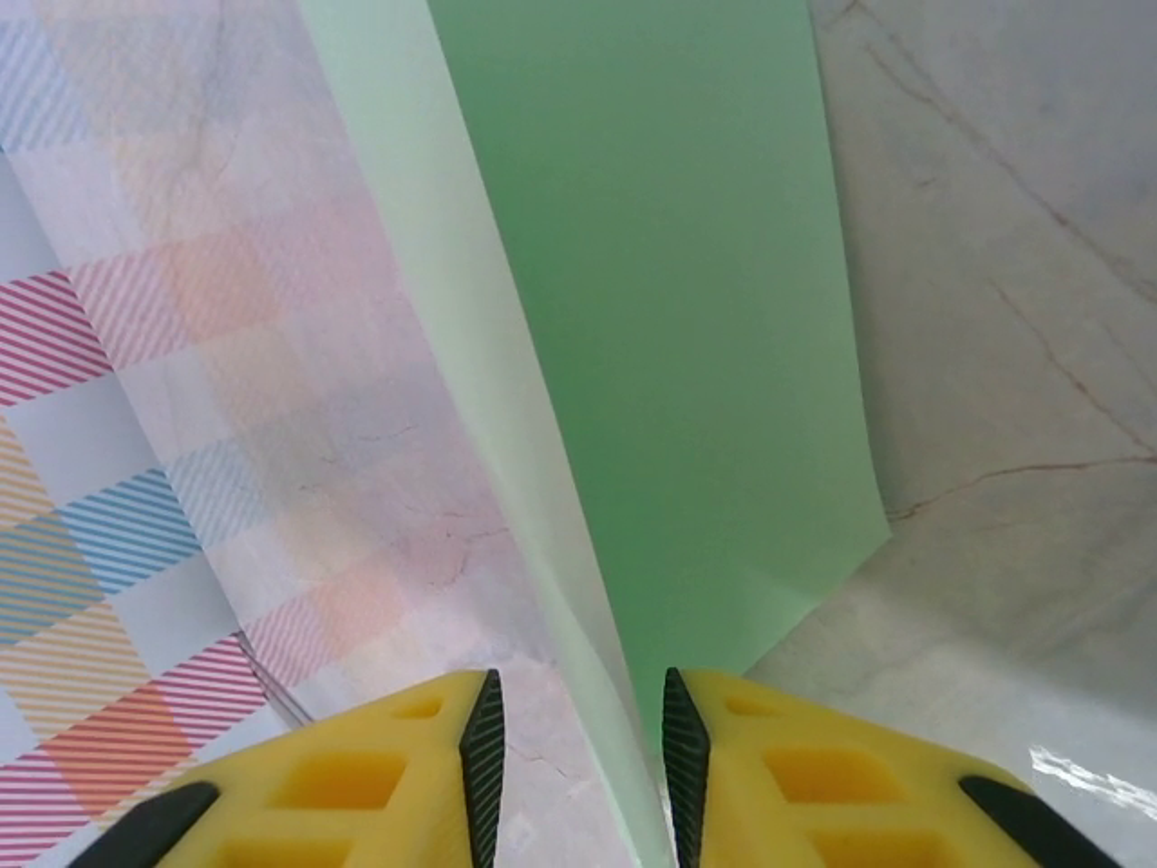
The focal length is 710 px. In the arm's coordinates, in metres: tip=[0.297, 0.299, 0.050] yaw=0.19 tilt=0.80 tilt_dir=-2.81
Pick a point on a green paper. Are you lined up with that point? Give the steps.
Green paper: at (648, 134)
Going straight down, the gripper lands at: (752, 559)
Error right in the image ≈ -0.010 m
Error up in the image ≈ 0.066 m
Image right, in the arm's axes = (cos(yaw), sin(yaw)) = (cos(0.19), sin(0.19)) = (0.982, 0.189)
Image up, in the arm's axes = (-sin(yaw), cos(yaw)) = (-0.189, 0.982)
Move = error right × image right + error up × image up = -0.010 × (0.982, 0.189) + 0.066 × (-0.189, 0.982) = (-0.022, 0.063) m
Target = tip + move = (0.297, 0.299) + (-0.022, 0.063) = (0.275, 0.362) m
Distance to move = √((-0.022)² + 0.063²) = 0.067 m
Lined up (within 0.02 m)? 0.067 ≥ 0.02, so no
